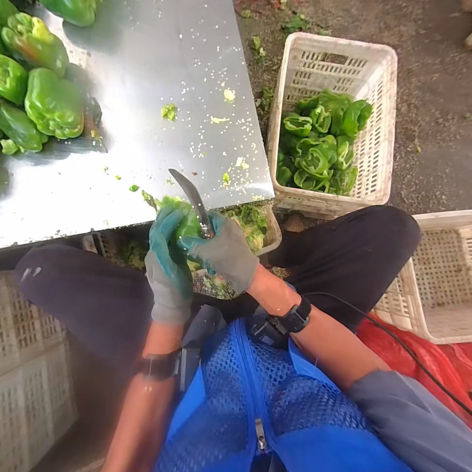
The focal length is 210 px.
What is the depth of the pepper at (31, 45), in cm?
47.4
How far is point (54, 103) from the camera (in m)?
0.429
